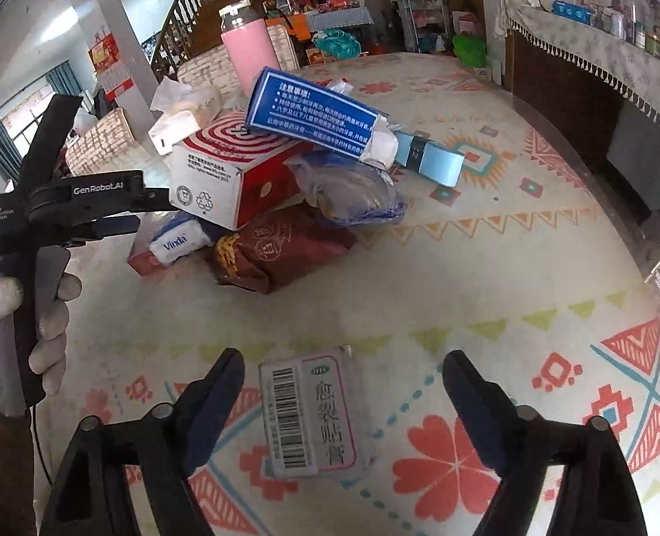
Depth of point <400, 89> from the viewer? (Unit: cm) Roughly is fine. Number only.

33

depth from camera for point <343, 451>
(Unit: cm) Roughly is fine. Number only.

11

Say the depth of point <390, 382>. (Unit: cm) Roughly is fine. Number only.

12

